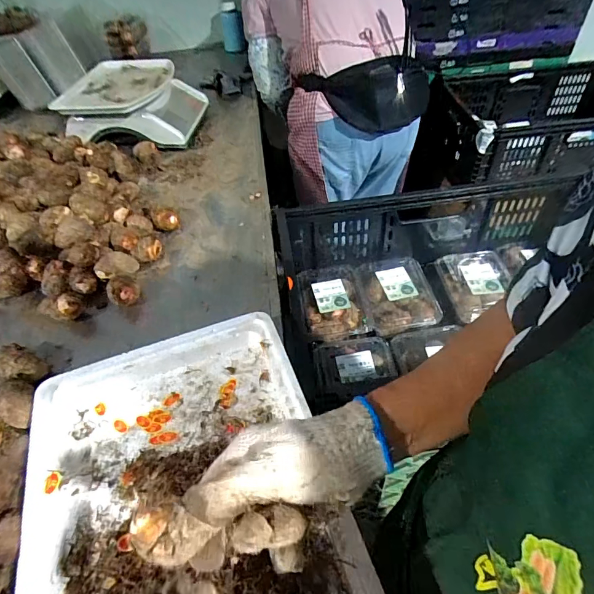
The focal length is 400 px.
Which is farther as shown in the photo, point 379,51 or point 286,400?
point 379,51

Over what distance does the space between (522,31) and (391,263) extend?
85.8 centimetres

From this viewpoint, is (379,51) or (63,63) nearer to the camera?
(379,51)

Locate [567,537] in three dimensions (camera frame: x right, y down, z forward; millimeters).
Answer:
(125, 111, 185)

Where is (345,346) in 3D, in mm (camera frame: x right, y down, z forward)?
(86, 89, 716)

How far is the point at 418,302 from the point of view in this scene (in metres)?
0.771

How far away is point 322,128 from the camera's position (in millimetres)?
933

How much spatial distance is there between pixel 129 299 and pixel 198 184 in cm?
34.4

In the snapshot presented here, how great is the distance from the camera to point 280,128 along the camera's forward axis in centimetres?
111.4

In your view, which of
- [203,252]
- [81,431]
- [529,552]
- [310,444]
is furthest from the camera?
[203,252]

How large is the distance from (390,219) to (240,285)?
0.323 metres

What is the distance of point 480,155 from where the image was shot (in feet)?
3.382

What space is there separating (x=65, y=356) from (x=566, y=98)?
60.65 inches

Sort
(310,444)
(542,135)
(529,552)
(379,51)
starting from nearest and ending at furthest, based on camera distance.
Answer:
(529,552)
(310,444)
(379,51)
(542,135)

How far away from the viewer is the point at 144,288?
2.127 ft

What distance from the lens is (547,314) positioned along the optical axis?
0.234 metres

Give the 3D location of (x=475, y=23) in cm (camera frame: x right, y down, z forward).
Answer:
(50.0, -77.0, 112.4)

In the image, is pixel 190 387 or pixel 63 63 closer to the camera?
pixel 190 387

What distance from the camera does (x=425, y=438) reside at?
30.4 cm

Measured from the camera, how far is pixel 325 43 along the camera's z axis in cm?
86.5

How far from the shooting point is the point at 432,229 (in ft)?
2.622

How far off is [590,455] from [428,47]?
1197 millimetres

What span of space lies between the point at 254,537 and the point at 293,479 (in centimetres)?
4.1
